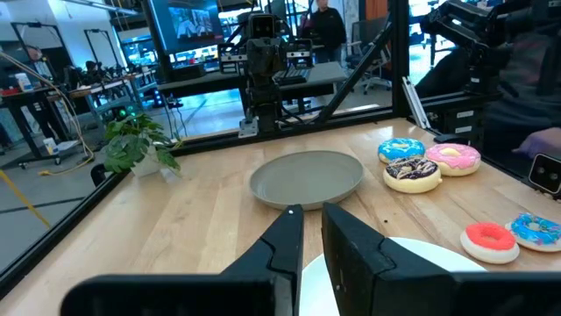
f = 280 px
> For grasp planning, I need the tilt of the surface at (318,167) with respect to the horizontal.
approximately 8 deg
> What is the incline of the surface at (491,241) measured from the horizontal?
approximately 2 deg
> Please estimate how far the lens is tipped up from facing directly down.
approximately 67 deg
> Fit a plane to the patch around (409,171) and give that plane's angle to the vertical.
approximately 89 deg
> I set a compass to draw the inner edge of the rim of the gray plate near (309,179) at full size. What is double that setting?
approximately 18.0 centimetres
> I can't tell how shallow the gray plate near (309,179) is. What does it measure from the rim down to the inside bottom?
approximately 1.6 centimetres
